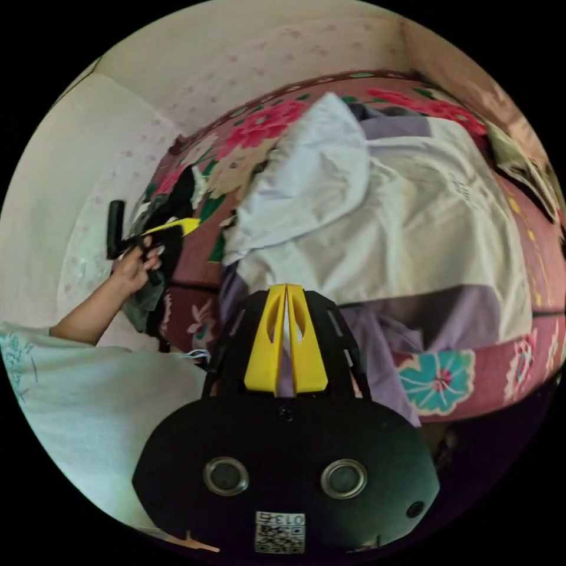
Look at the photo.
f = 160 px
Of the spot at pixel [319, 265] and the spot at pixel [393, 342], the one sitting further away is the spot at pixel [319, 265].
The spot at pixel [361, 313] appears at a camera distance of 29.1 centimeters.
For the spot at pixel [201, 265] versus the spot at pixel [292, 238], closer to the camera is the spot at pixel [292, 238].
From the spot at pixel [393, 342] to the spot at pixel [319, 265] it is 21.6 centimeters.
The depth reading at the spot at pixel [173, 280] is 61.9 centimeters.
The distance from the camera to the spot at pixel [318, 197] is 38.1 centimeters.
